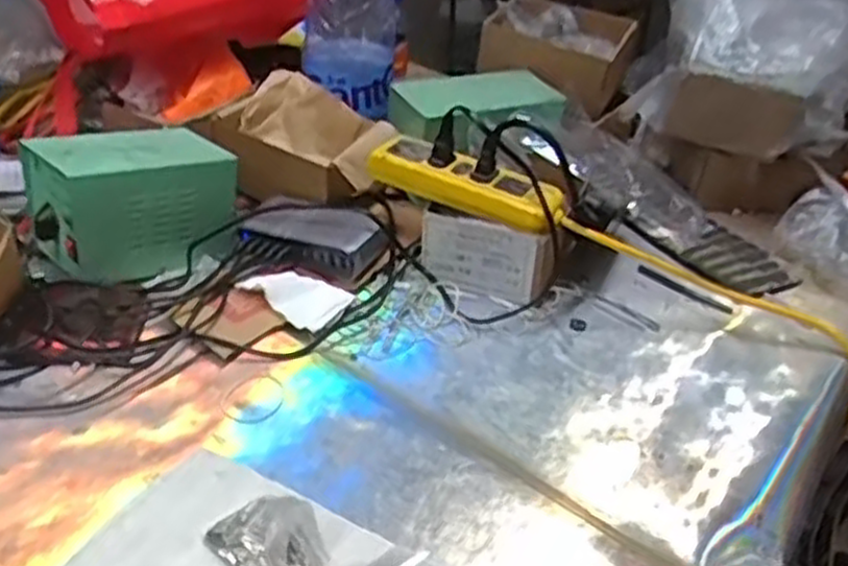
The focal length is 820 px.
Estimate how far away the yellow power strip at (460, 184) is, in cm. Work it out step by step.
Edge pixels: (371, 153), (565, 216)
Real size ≈ 18.3 cm
Size in pixels = √((565 − 371)² + (216 − 153)²) = 204 px
Distance = focal length × real size ÷ size in pixels = 820 × 18.3 ÷ 204 = 73.6 cm
